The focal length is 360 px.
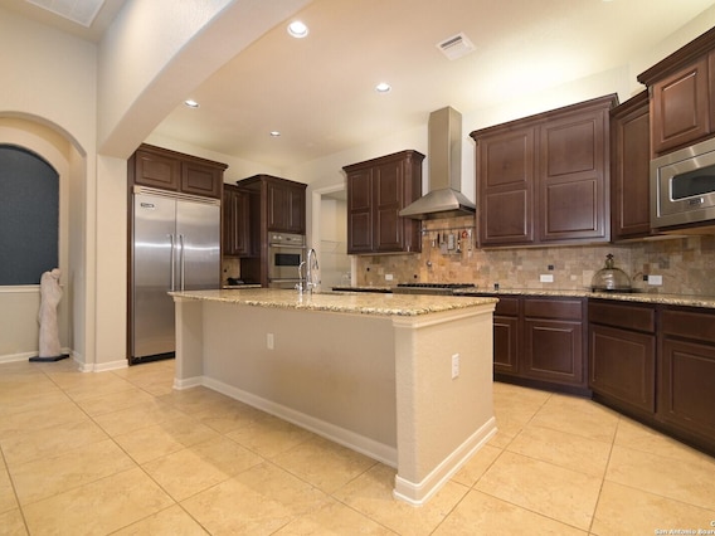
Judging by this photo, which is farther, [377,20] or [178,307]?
[178,307]

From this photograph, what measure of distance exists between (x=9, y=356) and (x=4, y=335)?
0.27 meters

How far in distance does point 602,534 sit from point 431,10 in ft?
10.6

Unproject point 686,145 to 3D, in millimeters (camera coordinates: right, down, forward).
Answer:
(2159, -804, 2345)

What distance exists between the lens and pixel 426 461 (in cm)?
175

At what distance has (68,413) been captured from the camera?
9.15ft

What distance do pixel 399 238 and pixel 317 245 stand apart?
1901 millimetres

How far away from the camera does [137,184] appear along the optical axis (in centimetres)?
432

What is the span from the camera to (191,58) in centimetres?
241

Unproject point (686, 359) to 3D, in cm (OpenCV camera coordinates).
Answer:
(202, 56, 220)

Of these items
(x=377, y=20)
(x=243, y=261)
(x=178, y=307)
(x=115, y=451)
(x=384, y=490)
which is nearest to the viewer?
(x=384, y=490)

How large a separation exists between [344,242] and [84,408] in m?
5.03

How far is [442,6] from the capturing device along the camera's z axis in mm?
2601

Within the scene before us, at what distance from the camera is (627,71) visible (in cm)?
333

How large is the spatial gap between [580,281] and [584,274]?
0.07 m

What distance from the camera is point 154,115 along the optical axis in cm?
322

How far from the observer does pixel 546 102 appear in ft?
12.5

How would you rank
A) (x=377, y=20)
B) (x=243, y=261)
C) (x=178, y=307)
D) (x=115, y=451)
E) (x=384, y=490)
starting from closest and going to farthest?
(x=384, y=490) → (x=115, y=451) → (x=377, y=20) → (x=178, y=307) → (x=243, y=261)

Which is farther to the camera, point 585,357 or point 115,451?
point 585,357

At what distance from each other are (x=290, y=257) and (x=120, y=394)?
3.25 metres

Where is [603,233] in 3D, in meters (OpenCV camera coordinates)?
(2.18, -0.31, 3.17)

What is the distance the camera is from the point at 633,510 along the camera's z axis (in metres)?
1.61

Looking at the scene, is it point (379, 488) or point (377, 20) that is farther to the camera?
point (377, 20)
